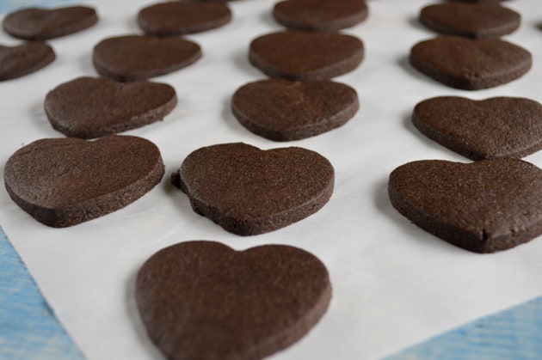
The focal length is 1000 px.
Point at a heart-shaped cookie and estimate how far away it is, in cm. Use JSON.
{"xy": [255, 186], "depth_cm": 40.0}
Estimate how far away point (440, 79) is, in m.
0.499
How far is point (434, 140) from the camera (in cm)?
44.8
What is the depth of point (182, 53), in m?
0.526
